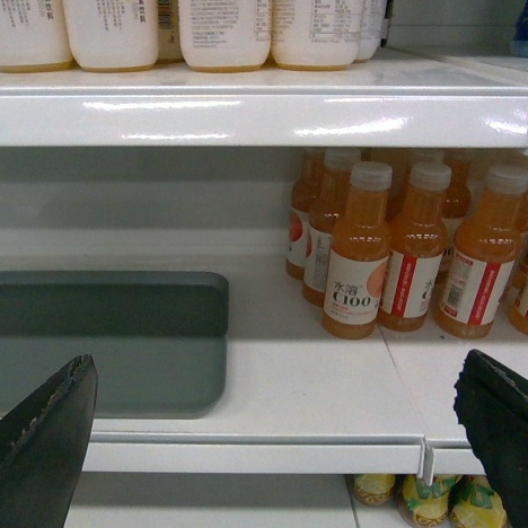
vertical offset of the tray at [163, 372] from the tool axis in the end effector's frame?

down: 257 millimetres

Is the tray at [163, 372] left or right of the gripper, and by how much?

left: 82 millimetres

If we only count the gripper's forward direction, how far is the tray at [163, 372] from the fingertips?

266 millimetres

